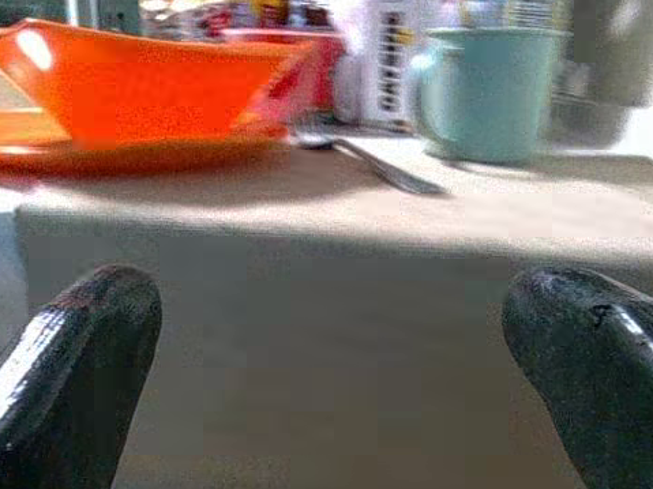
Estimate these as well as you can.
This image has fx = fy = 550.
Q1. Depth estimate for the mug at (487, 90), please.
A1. 0.338 meters.

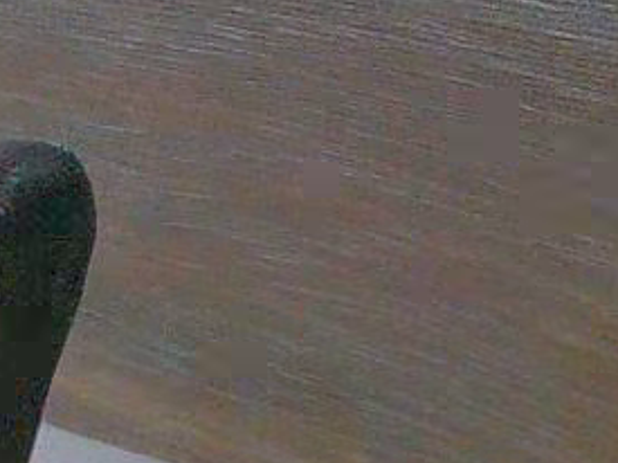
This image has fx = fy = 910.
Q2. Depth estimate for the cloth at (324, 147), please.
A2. 0.177 meters.

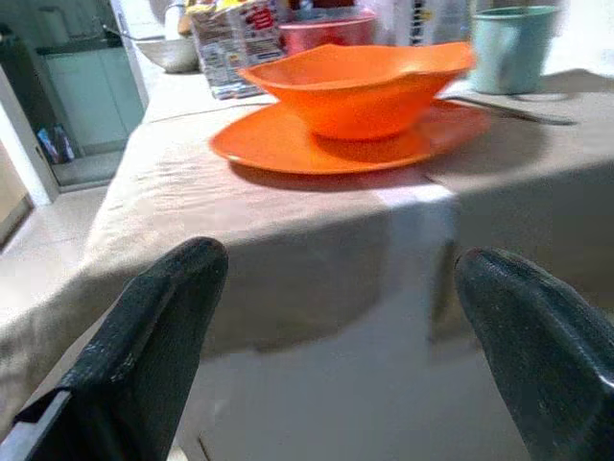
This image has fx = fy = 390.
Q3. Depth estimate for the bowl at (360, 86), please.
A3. 0.260 meters.

